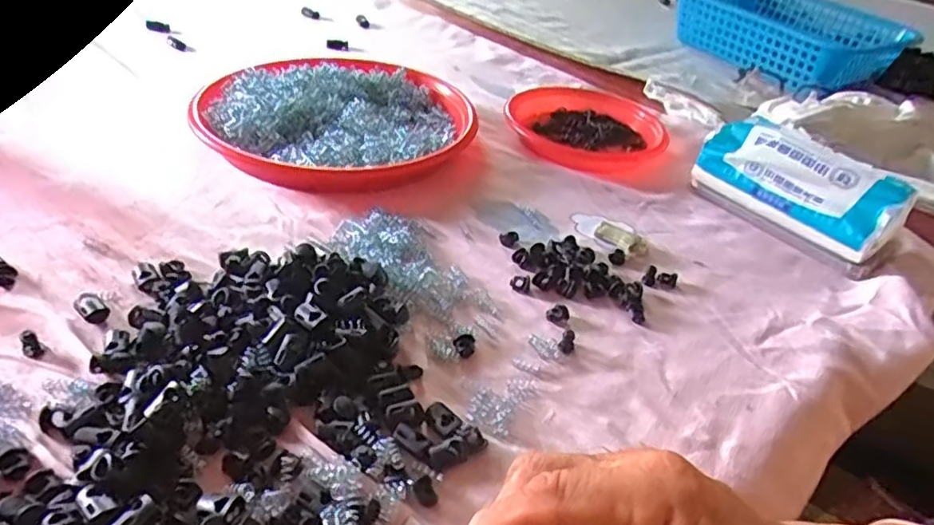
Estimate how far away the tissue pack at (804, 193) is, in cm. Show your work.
Opposite edges: (705, 139), (895, 235)
Actual span: about 18.5 cm
Span in pixels = sqrt((895 - 705)^2 + (235 - 139)^2) = 213 px
Focal length: about 620 px
Distance from the camera = focal length * actual span / span in pixels = 620 * 18.5 / 213 = 53.8 cm
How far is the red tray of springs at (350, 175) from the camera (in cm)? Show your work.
Opposite edges: (189, 123), (478, 123)
Actual span: about 27.5 cm
Span in pixels = 478 - 189 = 289 px
Distance from the camera = focal length * actual span / span in pixels = 620 * 27.5 / 289 = 59.0 cm
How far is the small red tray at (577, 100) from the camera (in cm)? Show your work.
Opposite edges: (504, 109), (668, 146)
Actual span: about 18.2 cm
Span in pixels = sqrt((668 - 504)^2 + (146 - 109)^2) = 168 px
Distance from the camera = focal length * actual span / span in pixels = 620 * 18.2 / 168 = 67.2 cm
